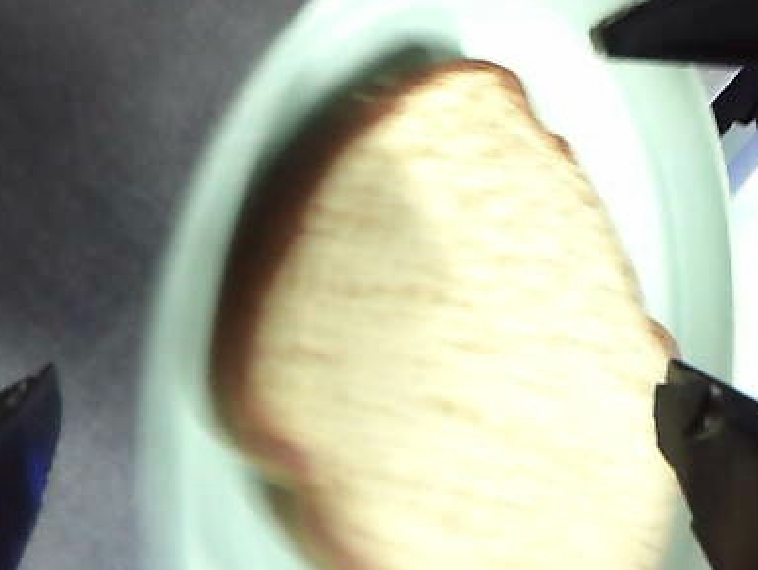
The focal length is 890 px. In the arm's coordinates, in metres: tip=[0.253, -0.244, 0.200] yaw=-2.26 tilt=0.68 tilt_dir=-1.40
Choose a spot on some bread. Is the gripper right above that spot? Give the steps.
Bread: at (440, 354)
Where the gripper would land: (308, 388)
Offset right in the image ≈ 0.027 m
Offset up in the image ≈ 0.005 m
Image right, in the arm's axes = (cos(yaw), sin(yaw)) = (cos(-2.26), sin(-2.26)) = (-0.636, -0.772)
Image up, in the arm's axes = (-sin(yaw), cos(yaw)) = (0.772, -0.636)
Move = offset right * image right + offset up * image up = 0.027 * (-0.636, -0.772) + 0.005 * (0.772, -0.636) = (-0.013, -0.024) m
Goal = tip + move = (0.253, -0.244) + (-0.013, -0.024) = (0.240, -0.268) m
Length of the move = sqrt((-0.013)^2 + (-0.024)^2) = 0.027 m
Lined up (within 0.02 m)? 0.027 >= 0.02, so no
